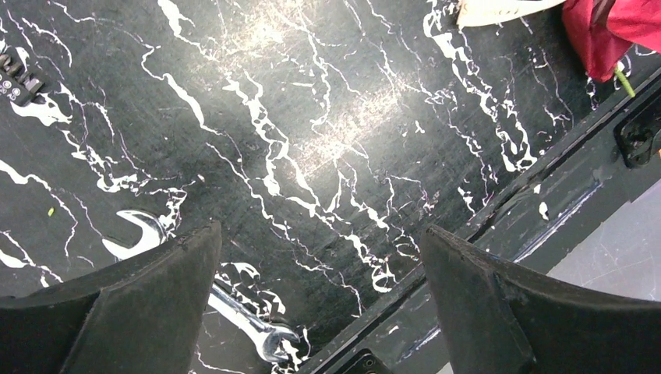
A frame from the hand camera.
Prompt: What is the depth value of the point at [659, 156] (centimetres)? No need to be exact.
Response: 45

Prompt: dist the point at [525, 61] to the point at [429, 186] (centimetres)? No need to be exact.
Response: 17

Prompt: What distance is the point at [554, 273] from the camera at (centimetres)? No need to be exact.
Response: 45

